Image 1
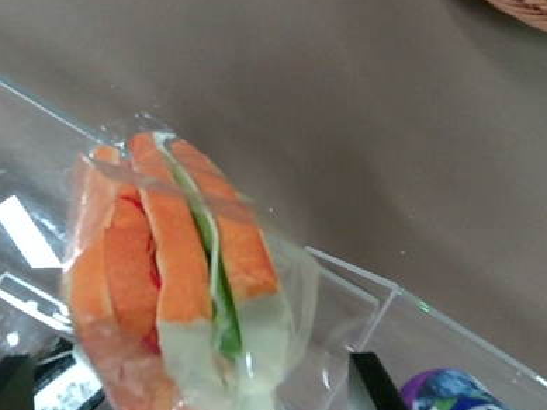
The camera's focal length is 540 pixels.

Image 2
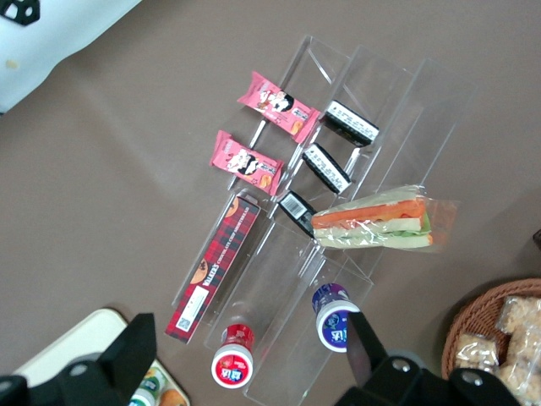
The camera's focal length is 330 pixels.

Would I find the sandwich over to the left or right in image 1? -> Left.
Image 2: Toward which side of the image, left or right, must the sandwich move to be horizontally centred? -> Left.
